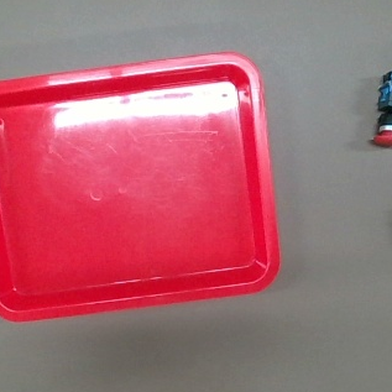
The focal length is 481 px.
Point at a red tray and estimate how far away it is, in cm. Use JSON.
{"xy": [120, 187], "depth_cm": 54.6}
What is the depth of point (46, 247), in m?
0.552
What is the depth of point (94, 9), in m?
0.521
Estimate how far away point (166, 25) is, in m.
0.525
